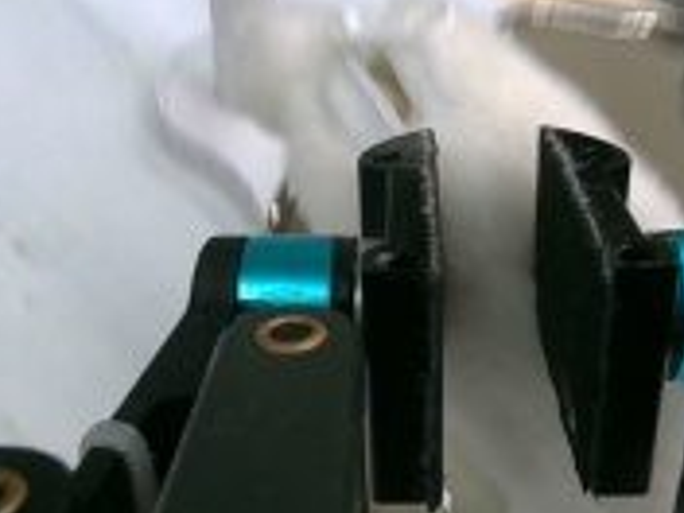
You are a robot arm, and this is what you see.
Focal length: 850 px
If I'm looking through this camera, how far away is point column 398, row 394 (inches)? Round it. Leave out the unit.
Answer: 3
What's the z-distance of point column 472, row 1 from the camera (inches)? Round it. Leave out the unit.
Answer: 13
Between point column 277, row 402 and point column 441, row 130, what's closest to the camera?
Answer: point column 277, row 402
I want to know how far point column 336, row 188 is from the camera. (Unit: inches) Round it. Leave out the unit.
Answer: 6
